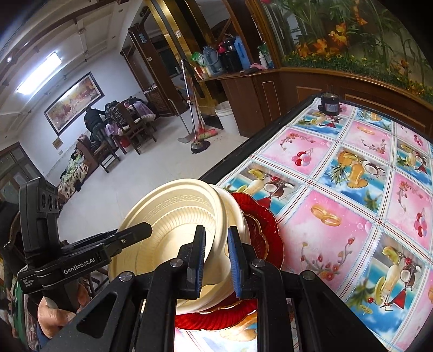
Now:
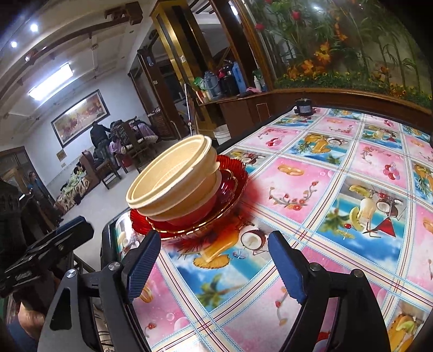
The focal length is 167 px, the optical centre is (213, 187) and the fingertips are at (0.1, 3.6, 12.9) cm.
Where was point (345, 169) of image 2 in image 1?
[382, 220]
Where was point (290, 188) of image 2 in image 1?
[324, 246]
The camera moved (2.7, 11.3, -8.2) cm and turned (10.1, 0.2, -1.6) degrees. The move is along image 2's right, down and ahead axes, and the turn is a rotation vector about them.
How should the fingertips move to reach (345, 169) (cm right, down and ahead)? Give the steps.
Same point in image 1: (382, 220)
Lens distortion: too large to triangulate
Estimated depth: about 22.1 cm
Right of the camera: about 22.9 cm
Down from the camera: about -3.1 cm
Offset = (right, down, depth) - fingertips = (22.9, -3.1, 22.1) - (0.1, 3.6, 12.9) = (22.8, -6.7, 9.2) cm
Between the fingers? no
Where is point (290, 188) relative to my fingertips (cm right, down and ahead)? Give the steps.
Same point in image 1: (324, 246)
Lens distortion: too large to triangulate
Estimated depth: about 24.3 cm
Right of the camera: about 12.1 cm
Down from the camera: about 0.2 cm
Offset = (right, down, depth) - fingertips = (12.1, 0.2, 24.3) - (0.1, 3.6, 12.9) = (12.0, -3.4, 11.4) cm
Between the fingers? no
